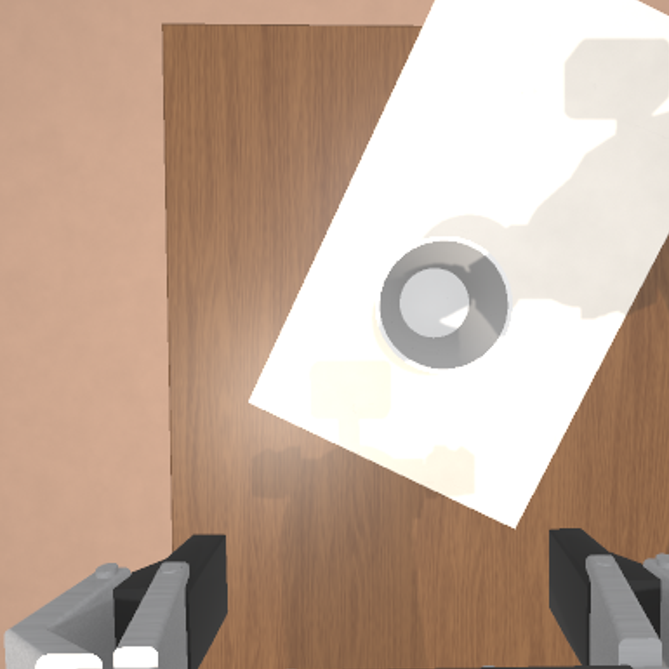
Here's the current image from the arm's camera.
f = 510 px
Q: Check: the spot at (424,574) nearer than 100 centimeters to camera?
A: yes
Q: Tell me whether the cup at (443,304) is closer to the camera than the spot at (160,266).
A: yes
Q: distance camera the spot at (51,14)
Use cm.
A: It's roughly 116.4 centimeters from the lens.
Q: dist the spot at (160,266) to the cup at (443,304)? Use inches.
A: That's roughly 35.8 inches.
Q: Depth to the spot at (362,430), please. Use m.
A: Close to 0.427 meters.
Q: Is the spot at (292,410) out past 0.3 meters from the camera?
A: yes
